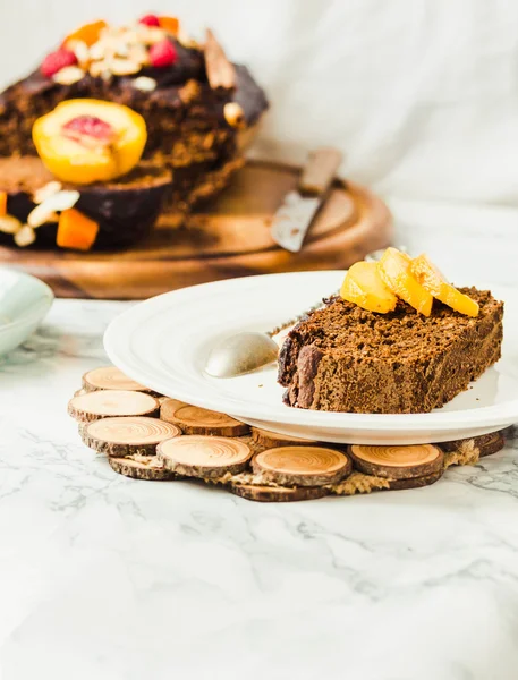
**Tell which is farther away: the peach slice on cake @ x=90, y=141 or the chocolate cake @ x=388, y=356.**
The peach slice on cake

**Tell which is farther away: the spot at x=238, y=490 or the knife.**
The knife

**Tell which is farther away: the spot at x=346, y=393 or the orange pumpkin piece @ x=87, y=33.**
The orange pumpkin piece @ x=87, y=33

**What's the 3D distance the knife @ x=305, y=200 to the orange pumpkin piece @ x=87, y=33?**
0.199 meters

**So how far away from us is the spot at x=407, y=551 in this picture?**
0.623 meters

